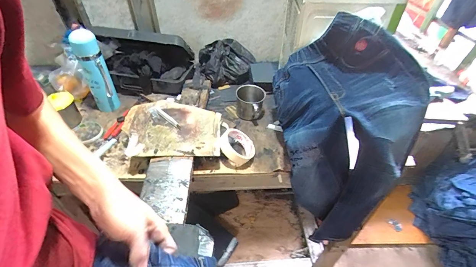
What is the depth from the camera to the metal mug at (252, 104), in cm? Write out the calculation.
Opposite edges: (255, 85), (255, 125)
Actual span across the line of sight ≈ 11.7 cm
Span in the image = 125 - 85 = 40 px
Focal length ≈ 260 px
Distance from the camera = focal length · actual span / span in the image = 260 · 11.7 / 40 = 76.0 cm
